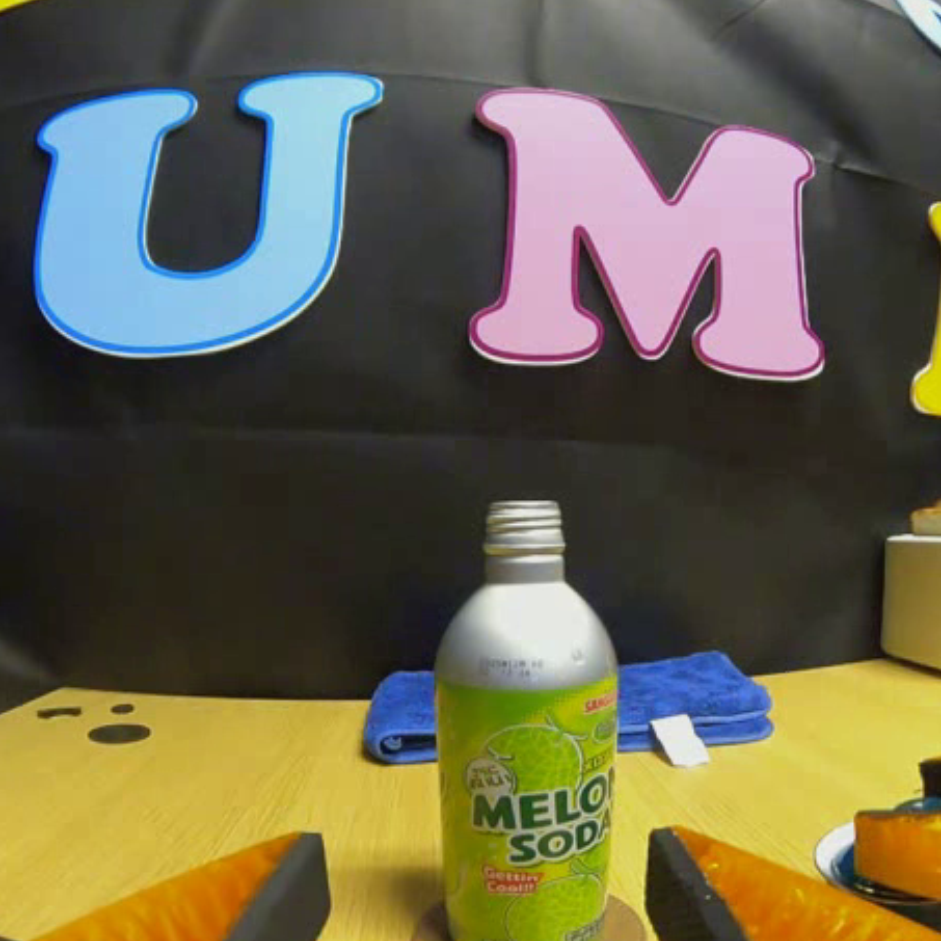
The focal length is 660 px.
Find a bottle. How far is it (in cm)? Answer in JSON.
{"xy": [530, 655], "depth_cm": 18.6}
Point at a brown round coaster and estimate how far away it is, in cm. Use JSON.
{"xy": [622, 931], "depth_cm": 20.4}
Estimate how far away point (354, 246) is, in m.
0.461
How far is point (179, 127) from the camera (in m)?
0.425
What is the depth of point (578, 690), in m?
0.186
